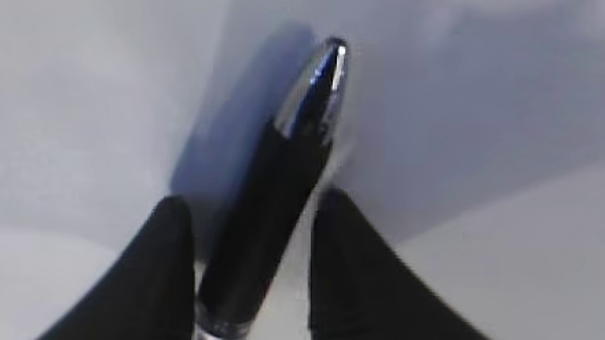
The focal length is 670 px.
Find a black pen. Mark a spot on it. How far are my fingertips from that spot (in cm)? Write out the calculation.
Where the fingertips would meet: at (247, 215), depth: about 12.1 cm
Black pen: at (283, 175), depth: about 10.2 cm
Ahead = object depth - fingertip depth = 10.2 - 12.1 = -1.9 cm
Right of the fingertips: about 0.6 cm
Down from the fingertips: about -1.0 cm
Straight-line distance = sqrt(ahead^2 + right^2 + down^2) = sqrt((-1.9)^2 + 0.6^2 + (-1.0)^2) = 2.2 cm
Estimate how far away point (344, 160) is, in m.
0.11
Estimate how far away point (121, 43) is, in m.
0.11
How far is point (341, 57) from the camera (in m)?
0.10
